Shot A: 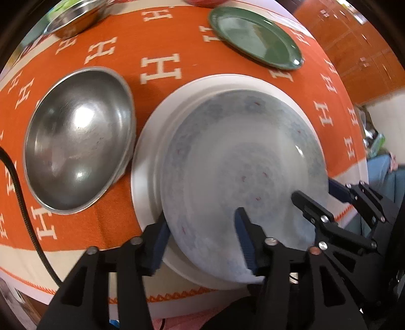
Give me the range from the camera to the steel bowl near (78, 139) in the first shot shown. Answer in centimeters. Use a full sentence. The steel bowl near (78, 139) in the first shot shown lies at roughly 10.6 cm from the camera.
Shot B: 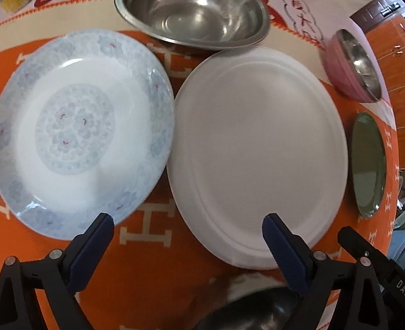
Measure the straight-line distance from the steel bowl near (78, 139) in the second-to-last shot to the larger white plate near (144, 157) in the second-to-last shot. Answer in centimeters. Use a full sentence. The actual distance between the steel bowl near (78, 139) in the second-to-last shot and the larger white plate near (144, 157) in the second-to-last shot is close to 6.9 cm.
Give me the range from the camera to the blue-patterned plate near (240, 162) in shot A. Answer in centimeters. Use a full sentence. The blue-patterned plate near (240, 162) in shot A is at a depth of 14.0 cm.
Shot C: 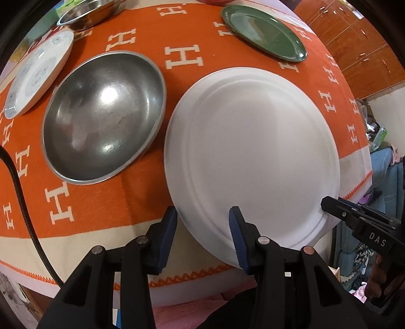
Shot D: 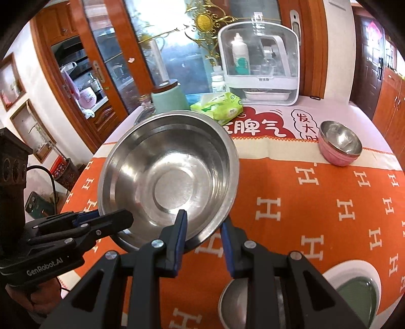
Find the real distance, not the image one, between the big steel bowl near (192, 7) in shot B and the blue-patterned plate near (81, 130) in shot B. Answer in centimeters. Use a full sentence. distance from the big steel bowl near (192, 7) in shot B to the blue-patterned plate near (81, 130) in shot B is roughly 18.6 cm
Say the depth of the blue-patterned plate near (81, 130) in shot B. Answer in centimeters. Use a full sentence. The blue-patterned plate near (81, 130) in shot B is at a depth of 13.1 cm.
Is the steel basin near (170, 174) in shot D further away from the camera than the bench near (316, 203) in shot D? No
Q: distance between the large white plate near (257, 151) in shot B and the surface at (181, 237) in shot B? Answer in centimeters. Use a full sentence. Taking depth into account, the large white plate near (257, 151) in shot B and the surface at (181, 237) in shot B are 10.5 cm apart.
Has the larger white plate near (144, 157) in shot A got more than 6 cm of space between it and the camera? Yes
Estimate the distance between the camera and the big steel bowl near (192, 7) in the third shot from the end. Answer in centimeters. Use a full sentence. The distance between the lens and the big steel bowl near (192, 7) in the third shot from the end is 16.4 cm.
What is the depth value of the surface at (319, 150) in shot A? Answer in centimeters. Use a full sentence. From the lens, the surface at (319, 150) in shot A is about 14.6 cm away.
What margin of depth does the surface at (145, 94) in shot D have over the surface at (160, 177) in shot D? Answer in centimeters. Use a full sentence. Relative to the surface at (160, 177) in shot D, the surface at (145, 94) in shot D is further back by 43.7 cm.
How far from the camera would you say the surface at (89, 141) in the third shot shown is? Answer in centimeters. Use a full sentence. The surface at (89, 141) in the third shot shown lies at roughly 11.1 cm from the camera.
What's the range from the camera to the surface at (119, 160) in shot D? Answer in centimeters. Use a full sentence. As far as I can tell, the surface at (119, 160) in shot D is 17.0 cm from the camera.
